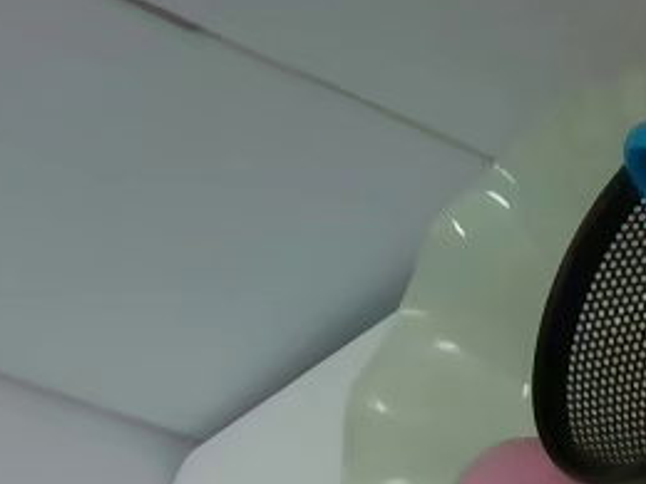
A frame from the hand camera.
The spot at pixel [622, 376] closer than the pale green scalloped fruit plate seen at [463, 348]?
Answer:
Yes
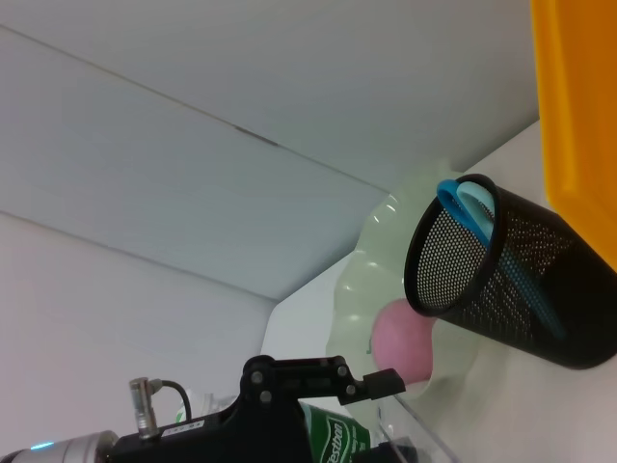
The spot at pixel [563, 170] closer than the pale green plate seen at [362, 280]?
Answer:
Yes
